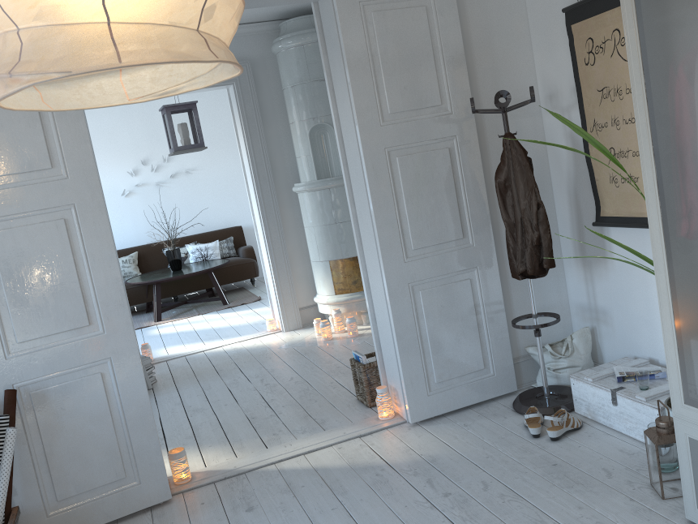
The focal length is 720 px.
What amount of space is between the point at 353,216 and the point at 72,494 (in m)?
1.97

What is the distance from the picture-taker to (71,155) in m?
3.23

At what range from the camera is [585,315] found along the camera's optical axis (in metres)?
4.09

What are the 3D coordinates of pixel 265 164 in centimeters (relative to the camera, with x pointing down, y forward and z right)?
(-89, 659, -76)

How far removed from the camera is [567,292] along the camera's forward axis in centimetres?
421

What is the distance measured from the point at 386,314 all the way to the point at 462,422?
0.70m

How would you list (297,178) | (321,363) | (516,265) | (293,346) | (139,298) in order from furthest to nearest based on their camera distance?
1. (139,298)
2. (297,178)
3. (293,346)
4. (321,363)
5. (516,265)

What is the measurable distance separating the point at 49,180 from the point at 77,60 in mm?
2645

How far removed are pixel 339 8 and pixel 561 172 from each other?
4.99ft

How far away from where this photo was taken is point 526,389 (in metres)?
4.09

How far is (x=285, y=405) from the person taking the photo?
15.2 feet

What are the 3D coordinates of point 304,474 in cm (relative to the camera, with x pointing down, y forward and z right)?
(104, 353, -22)

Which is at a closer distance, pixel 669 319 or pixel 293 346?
pixel 669 319

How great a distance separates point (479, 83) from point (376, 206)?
0.93 m

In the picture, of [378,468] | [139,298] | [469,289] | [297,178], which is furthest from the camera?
[139,298]

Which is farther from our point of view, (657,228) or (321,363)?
(321,363)

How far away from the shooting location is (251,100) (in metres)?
6.51

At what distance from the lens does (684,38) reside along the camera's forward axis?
4.58m

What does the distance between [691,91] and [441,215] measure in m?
1.97

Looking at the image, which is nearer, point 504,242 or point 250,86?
point 504,242

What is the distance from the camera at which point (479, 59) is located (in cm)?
392

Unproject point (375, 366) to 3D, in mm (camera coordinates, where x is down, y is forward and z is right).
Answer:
(620, 4280, 160)

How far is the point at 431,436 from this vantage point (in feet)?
12.1
